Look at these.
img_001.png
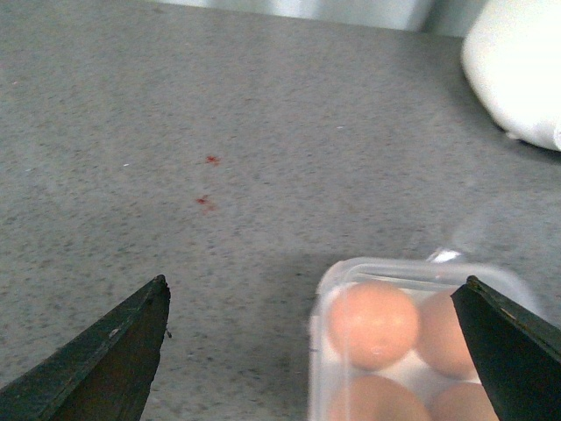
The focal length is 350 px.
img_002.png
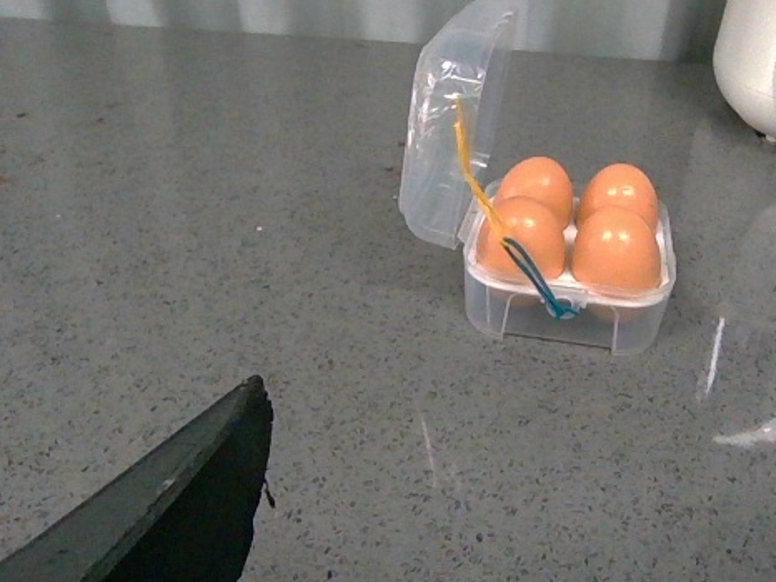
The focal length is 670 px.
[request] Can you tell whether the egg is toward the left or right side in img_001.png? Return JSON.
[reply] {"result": "right"}
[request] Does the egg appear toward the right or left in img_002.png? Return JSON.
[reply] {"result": "right"}
